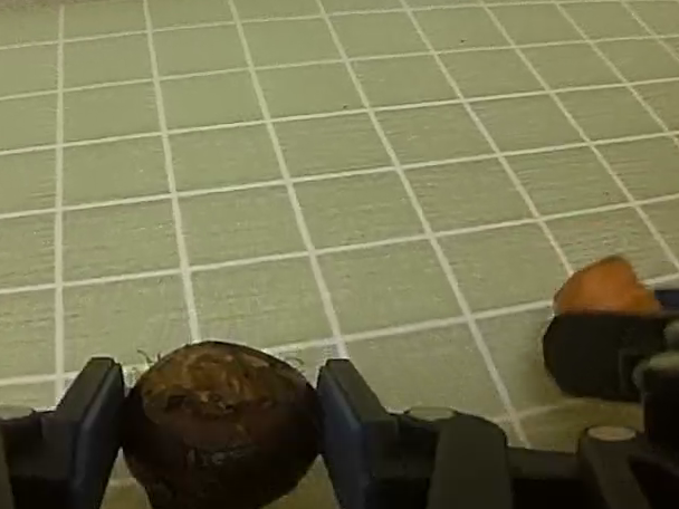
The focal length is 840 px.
Is the dark brown round fruit located at [221, 424] narrow enough to fit in a gripper that opens to 2 inches?
Yes
Assuming the camera doesn't move, which way should the dark brown round fruit located at [221, 424] be pushed sideways so it sits in the horizontal centre of the image?
Right
